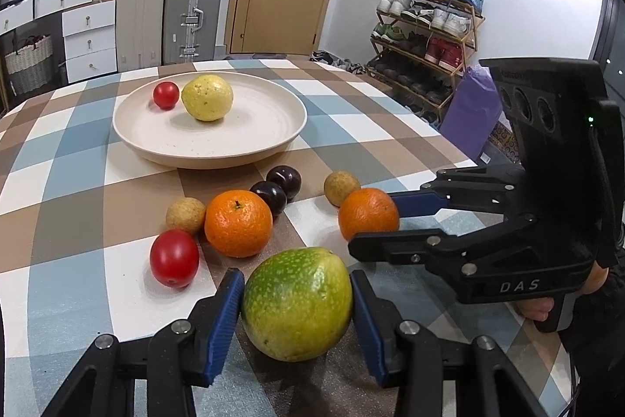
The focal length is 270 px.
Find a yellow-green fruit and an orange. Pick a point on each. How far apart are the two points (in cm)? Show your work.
Yellow-green fruit: pixel (206, 95), depth: about 26.2 cm
Orange: pixel (238, 226), depth: about 16.4 cm
Gap across the image: about 14.4 cm
Depth gap = 26.2 - 16.4 = 9.8 cm
Straight-line distance = sqrt(gap across the image^2 + depth gap^2) = sqrt(14.4^2 + 9.8^2) = 17.4 cm
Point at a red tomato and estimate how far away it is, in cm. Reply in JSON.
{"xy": [175, 251], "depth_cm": 14.5}
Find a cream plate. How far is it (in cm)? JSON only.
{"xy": [264, 117], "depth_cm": 31.2}
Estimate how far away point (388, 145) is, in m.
0.35
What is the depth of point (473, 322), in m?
0.17
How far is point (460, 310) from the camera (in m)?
0.17
